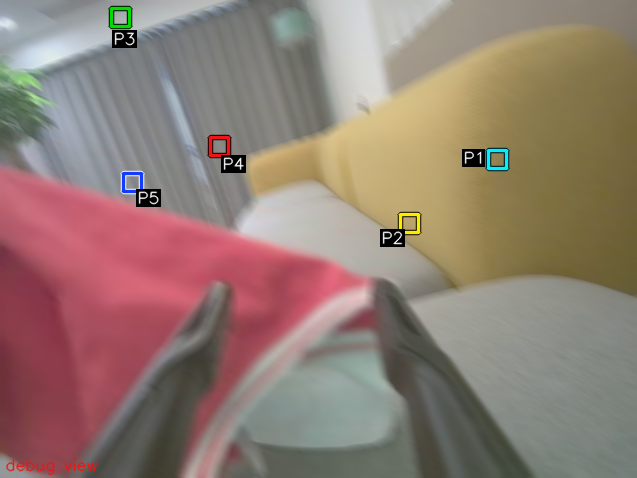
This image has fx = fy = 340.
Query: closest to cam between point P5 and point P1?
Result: That's point P1.
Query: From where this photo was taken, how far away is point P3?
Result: It's 10.6 feet away.
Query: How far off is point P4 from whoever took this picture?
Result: 11.7 feet, roughly.
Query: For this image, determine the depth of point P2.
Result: Maybe 2.8 feet.
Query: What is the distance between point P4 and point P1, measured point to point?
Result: approx 11.2 feet
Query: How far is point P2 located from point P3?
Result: It comes to 12.4 feet.
